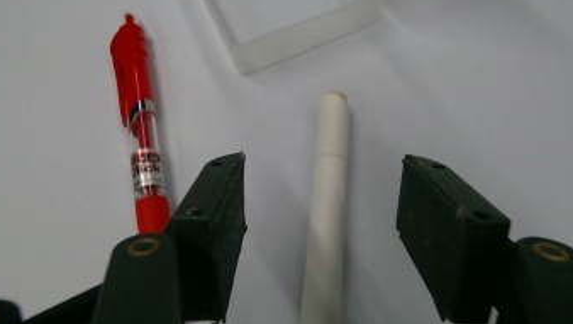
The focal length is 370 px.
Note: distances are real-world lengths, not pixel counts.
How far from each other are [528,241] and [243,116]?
114 millimetres

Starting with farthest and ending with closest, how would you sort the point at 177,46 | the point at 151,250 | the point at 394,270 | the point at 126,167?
the point at 177,46 > the point at 126,167 > the point at 394,270 > the point at 151,250

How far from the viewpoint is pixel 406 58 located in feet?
0.535

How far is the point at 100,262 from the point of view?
13.8 cm

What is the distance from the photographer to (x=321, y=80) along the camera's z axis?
16.1cm

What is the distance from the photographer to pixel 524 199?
13.6cm

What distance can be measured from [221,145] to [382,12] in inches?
3.88

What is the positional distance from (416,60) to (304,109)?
0.055 m

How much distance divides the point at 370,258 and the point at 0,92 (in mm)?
181

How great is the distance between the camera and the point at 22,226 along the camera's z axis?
0.476ft

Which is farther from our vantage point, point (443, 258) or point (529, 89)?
point (529, 89)

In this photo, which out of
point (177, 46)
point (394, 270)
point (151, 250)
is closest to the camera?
point (151, 250)

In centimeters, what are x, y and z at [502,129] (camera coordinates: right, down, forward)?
(8.7, -1.3, 14.7)

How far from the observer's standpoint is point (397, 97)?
0.511ft

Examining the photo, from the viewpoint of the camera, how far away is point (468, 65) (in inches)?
6.29

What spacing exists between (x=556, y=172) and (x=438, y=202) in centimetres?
9.3

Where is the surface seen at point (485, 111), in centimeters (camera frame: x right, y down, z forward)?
(8.2, -2.1, 15.1)

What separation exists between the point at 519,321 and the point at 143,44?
0.547 ft

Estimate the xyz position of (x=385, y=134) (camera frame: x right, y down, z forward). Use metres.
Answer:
(0.040, -0.011, 0.150)

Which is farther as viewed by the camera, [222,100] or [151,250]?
[222,100]

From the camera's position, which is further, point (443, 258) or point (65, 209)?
point (65, 209)

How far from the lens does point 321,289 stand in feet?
0.409

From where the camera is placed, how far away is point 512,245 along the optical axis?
69 mm
